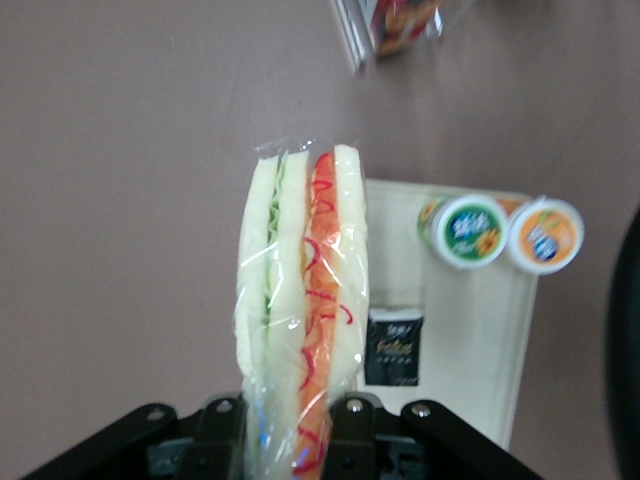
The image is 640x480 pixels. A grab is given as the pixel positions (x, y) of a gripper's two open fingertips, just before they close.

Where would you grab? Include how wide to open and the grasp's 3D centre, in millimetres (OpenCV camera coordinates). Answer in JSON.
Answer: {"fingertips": [[488, 269], [497, 189]], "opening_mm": 67, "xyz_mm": [139, -9, 316]}

